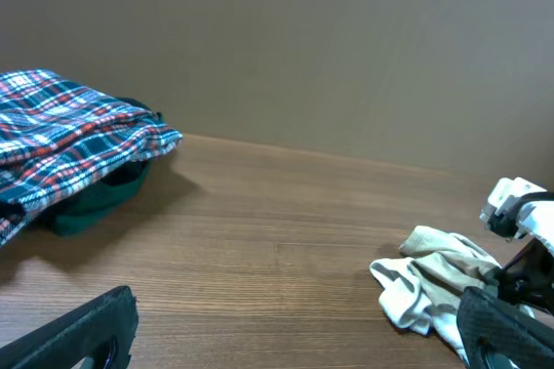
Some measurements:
Prompt: How far is the white cloth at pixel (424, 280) laterally from where the fingertips are? Roughly is fine.
Response: right 0.13 meters

Prompt: I'm aiming for the dark green garment at pixel (72, 215): left or right from here?
Response: left

Prompt: 0.38 meters forward along the gripper axis — would that still leave it short of the white cloth?
Response: nope

Prompt: how far till the fingertips are even with the dark green garment at pixel (72, 215)
Roughly is fine.
Response: approximately 0.21 meters

